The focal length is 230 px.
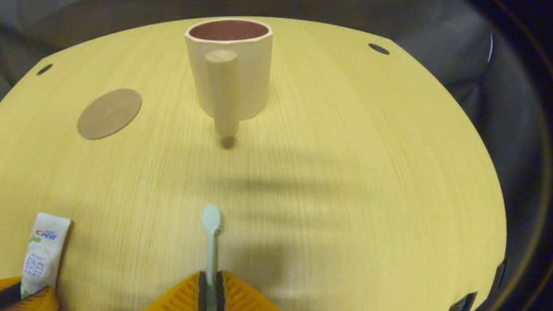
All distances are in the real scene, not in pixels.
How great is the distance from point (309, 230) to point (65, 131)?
0.318 meters

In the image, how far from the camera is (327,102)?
26.5 cm

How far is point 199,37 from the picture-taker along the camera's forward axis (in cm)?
18.6

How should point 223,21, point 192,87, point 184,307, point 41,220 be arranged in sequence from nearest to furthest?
point 184,307, point 41,220, point 223,21, point 192,87

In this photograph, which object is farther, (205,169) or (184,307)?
(205,169)

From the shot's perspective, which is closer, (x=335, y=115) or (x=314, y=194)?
(x=314, y=194)

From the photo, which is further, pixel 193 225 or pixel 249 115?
pixel 249 115

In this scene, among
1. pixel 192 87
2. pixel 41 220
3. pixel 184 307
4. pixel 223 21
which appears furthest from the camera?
pixel 192 87

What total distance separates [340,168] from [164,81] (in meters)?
0.245

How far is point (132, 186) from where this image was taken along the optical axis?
16.5cm

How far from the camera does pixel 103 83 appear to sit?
0.246m

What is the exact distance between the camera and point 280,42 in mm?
352

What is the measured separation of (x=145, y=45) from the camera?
1.052ft

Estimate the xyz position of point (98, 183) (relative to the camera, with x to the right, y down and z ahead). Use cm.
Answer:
(-16.8, 2.7, 16.0)

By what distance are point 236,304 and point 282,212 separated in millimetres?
96

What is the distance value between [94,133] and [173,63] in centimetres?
16.8

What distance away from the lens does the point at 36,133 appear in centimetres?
17.8

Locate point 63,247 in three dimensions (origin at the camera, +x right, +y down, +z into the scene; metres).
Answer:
(-0.190, 0.095, 0.113)

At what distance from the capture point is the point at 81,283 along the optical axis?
0.101m

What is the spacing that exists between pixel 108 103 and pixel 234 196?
22.0cm

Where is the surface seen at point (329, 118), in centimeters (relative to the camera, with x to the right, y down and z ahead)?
(6.3, -4.8, 24.8)

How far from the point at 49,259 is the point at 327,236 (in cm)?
24.8

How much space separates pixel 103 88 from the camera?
9.38 inches
